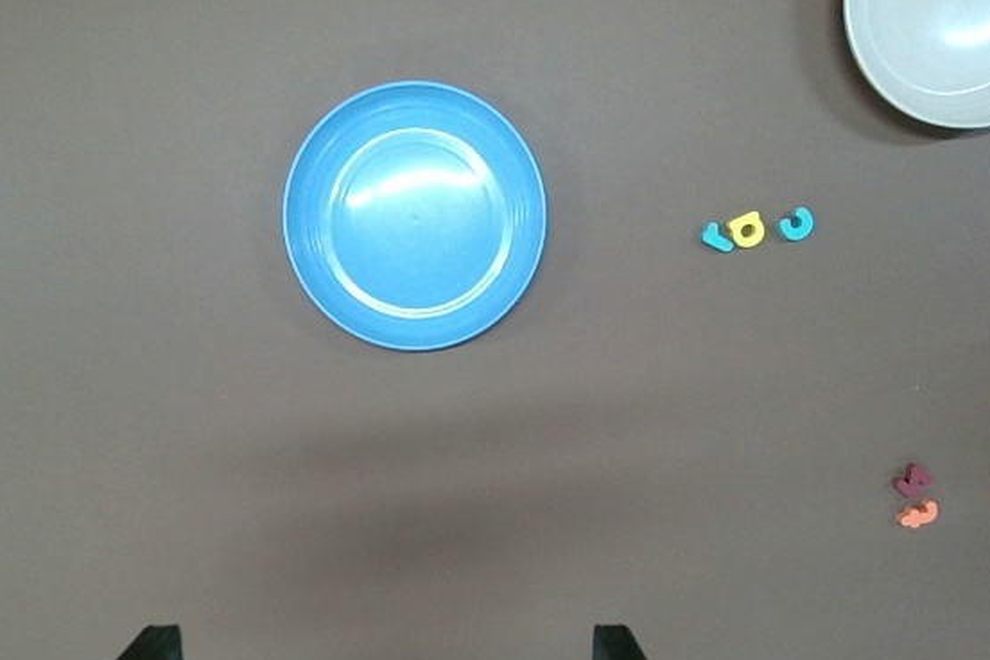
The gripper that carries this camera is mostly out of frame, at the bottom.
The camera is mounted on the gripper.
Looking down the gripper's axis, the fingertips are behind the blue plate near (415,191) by 15 inches.
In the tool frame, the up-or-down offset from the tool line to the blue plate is 7 inches up.
